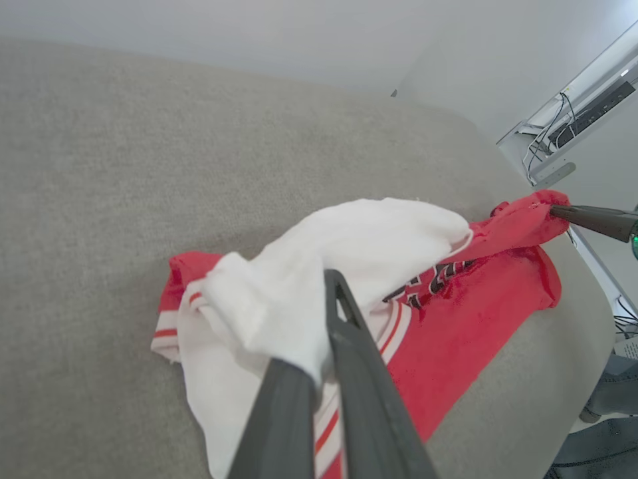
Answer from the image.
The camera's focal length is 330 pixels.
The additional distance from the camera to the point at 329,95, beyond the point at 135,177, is 7.1 inches.
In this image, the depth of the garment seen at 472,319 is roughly 11.6 inches.
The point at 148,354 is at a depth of 6.9 inches.
